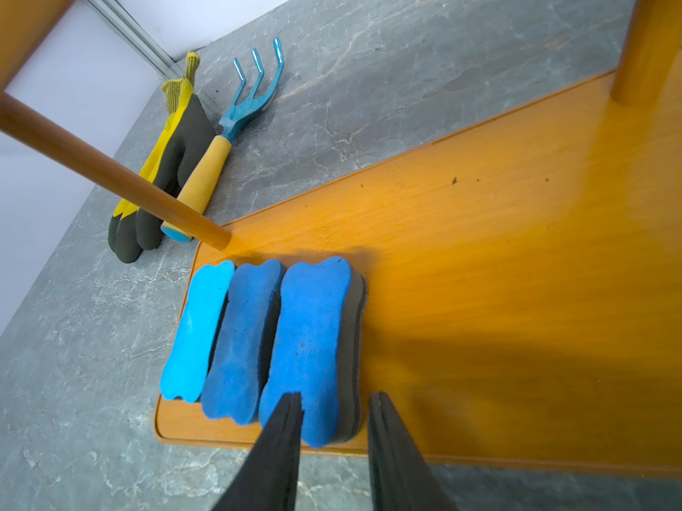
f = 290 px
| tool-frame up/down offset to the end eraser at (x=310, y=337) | 0.6 centimeters up |
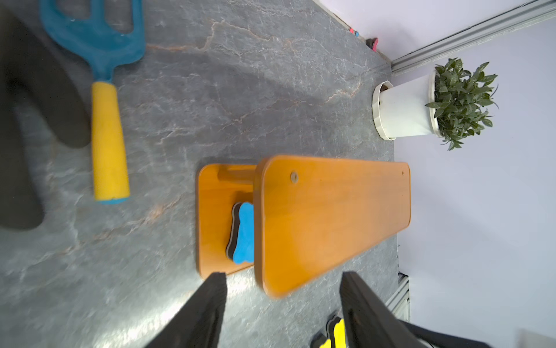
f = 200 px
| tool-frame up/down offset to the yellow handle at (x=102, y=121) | 4.8 centimeters up |
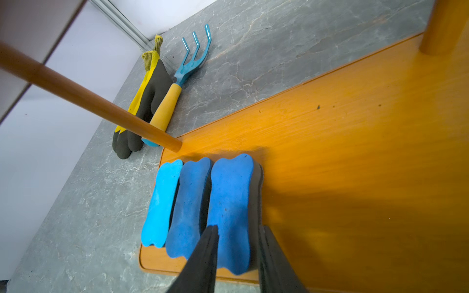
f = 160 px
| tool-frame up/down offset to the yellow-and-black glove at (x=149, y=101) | 2.1 centimeters up |
